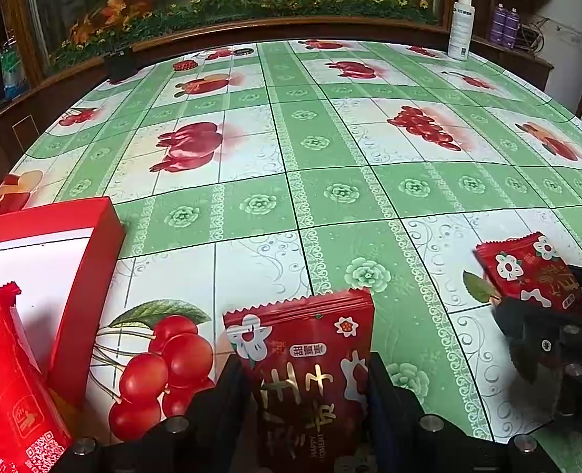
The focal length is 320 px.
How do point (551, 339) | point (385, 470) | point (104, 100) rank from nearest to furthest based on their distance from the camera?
point (385, 470) → point (551, 339) → point (104, 100)

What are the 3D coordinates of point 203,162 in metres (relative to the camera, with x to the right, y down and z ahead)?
(-0.066, -0.057, 0.238)

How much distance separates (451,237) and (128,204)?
20.9cm

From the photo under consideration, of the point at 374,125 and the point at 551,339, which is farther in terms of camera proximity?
the point at 374,125

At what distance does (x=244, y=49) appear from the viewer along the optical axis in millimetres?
527

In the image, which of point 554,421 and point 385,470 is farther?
point 554,421

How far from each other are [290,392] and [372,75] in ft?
1.384

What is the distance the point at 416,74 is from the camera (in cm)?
41.2

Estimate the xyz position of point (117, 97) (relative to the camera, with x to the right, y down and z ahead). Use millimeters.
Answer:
(-263, -220, 413)

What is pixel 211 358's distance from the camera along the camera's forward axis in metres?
0.126

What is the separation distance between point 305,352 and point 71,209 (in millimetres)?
163

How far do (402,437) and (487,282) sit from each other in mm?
115

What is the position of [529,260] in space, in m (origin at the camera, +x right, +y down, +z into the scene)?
(0.132, 0.009, 0.145)

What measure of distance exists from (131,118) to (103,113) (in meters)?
0.084

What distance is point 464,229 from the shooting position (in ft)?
0.576

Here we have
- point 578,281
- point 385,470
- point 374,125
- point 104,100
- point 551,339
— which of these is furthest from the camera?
point 104,100

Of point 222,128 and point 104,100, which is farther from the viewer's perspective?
point 104,100

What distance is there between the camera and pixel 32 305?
0.459ft

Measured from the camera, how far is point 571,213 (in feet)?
0.625

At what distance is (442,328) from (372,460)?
0.071 meters

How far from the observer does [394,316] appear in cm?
13.6

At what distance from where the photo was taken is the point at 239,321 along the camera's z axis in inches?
4.17

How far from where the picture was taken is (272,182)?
213 millimetres
